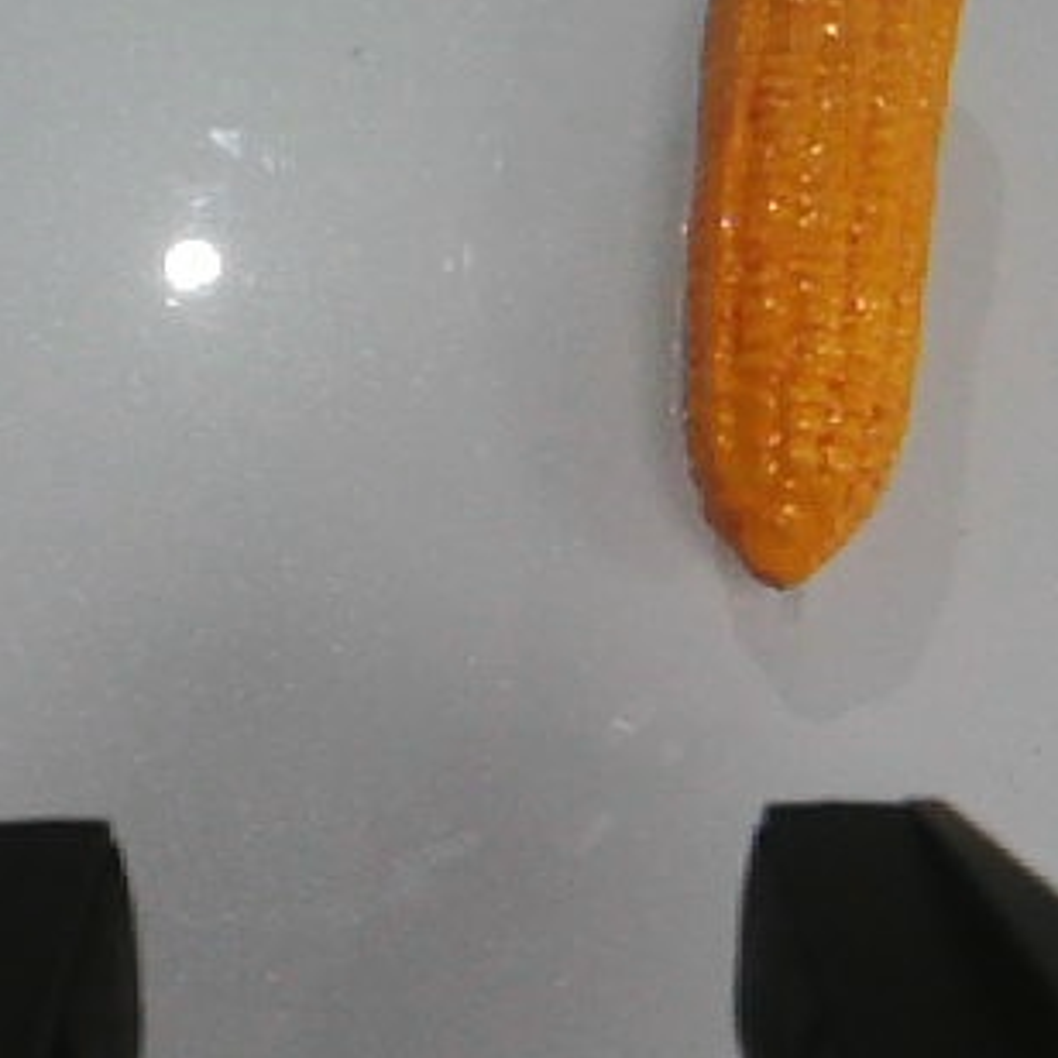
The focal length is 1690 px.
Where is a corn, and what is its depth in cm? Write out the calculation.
Location: (833, 18)
Edges: (695, 214), (924, 243)
Size in the image = √((924 - 695)² + (243 - 214)²) = 231 px
Physical size ≈ 3.9 cm
Depth = focal length · physical size / size in the image = 1690 · 3.9 / 231 = 28.5 cm
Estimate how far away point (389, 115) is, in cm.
34.9
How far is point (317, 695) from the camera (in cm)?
30.0
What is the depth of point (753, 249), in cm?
28.9
